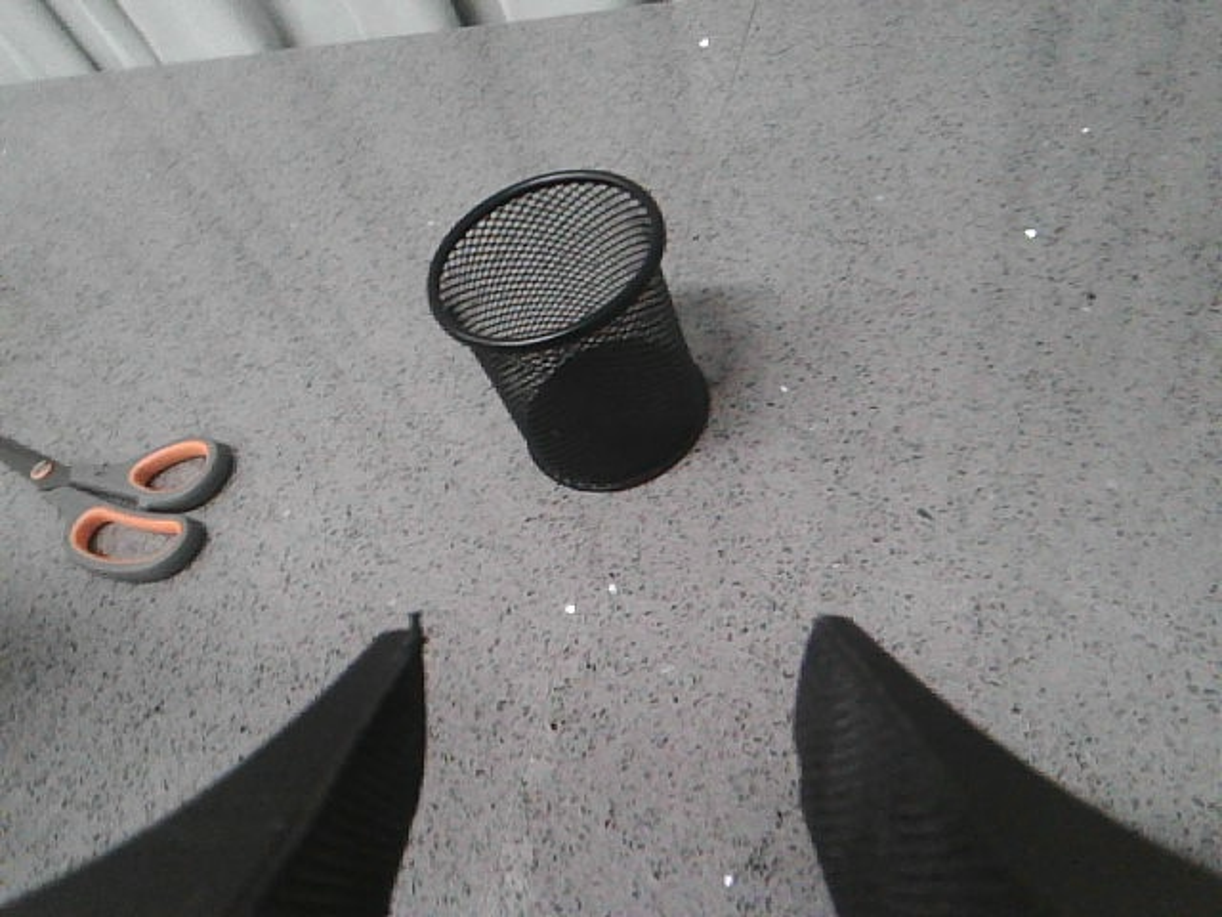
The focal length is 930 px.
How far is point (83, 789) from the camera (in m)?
0.368
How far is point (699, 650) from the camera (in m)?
0.330
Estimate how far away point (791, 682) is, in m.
0.314
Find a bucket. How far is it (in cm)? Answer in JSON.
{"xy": [575, 335], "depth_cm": 30.4}
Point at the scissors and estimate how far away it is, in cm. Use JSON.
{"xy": [134, 505], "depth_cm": 45.5}
